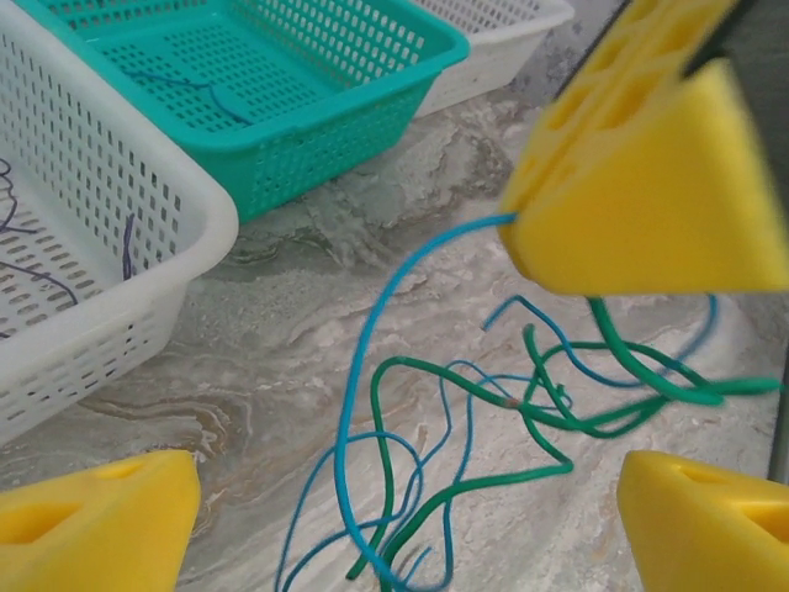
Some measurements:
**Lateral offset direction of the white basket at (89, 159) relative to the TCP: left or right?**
left

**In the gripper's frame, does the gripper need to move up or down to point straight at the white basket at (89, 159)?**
up

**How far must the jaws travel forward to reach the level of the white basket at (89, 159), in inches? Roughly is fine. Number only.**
8

